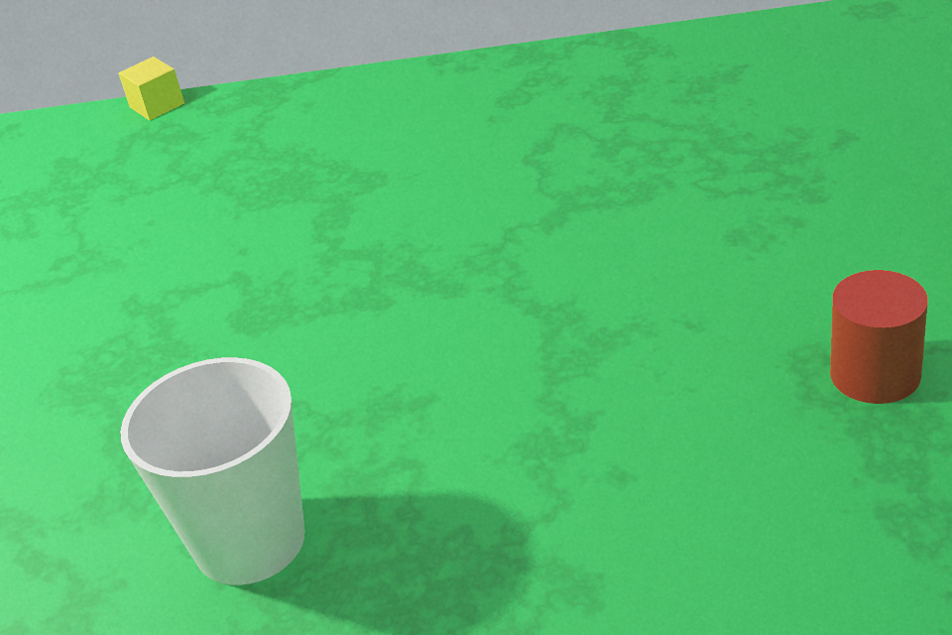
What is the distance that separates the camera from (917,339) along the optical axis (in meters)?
0.645

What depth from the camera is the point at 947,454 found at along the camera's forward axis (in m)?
0.633

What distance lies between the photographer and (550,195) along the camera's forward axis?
2.728 feet

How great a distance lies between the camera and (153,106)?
3.153ft

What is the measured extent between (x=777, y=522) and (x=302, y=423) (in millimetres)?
238

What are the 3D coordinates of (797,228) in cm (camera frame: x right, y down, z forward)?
(17.6, -4.9, 77.5)

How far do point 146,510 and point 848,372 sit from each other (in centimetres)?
33.7

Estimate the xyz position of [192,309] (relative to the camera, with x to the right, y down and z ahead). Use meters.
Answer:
(-0.158, -0.005, 0.792)

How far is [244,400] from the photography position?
0.633 meters

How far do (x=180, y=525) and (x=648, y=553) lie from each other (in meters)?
0.200

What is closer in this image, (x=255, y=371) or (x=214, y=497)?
(x=214, y=497)

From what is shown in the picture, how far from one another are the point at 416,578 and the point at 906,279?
10.40 inches

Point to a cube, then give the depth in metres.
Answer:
(152, 88), 0.955 metres

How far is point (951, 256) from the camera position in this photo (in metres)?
0.739

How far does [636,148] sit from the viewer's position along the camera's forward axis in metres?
0.859

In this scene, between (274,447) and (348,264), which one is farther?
(348,264)

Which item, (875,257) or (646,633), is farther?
(875,257)

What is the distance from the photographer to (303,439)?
2.287 ft
